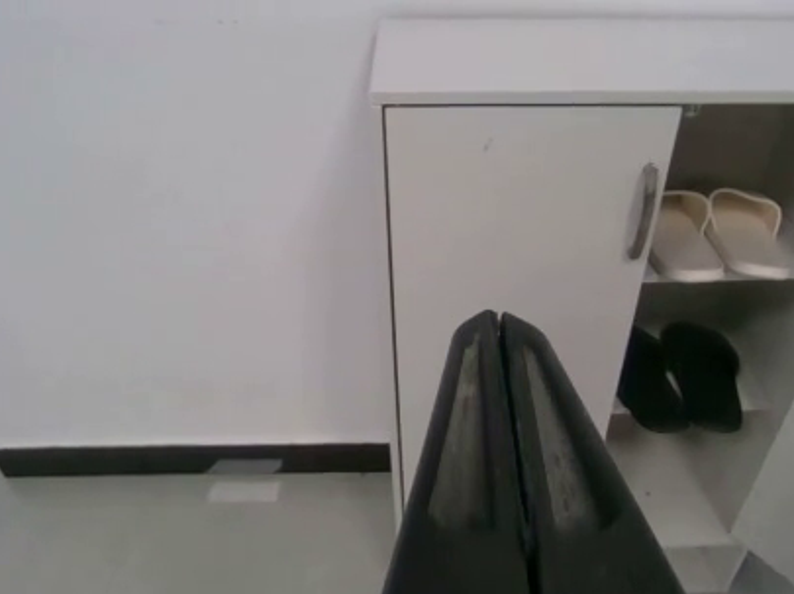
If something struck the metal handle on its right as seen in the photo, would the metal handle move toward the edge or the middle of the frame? The middle
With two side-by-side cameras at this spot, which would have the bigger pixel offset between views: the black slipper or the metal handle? The metal handle
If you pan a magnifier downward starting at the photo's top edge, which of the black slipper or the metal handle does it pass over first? The metal handle
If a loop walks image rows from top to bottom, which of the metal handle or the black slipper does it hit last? The black slipper
